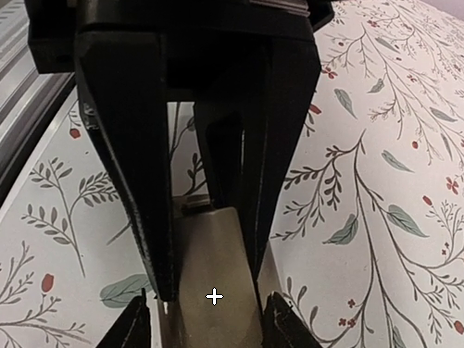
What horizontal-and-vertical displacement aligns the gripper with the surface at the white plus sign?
right: 0.003 m, up: 0.007 m
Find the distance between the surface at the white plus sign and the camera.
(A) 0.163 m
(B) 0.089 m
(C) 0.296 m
(B)
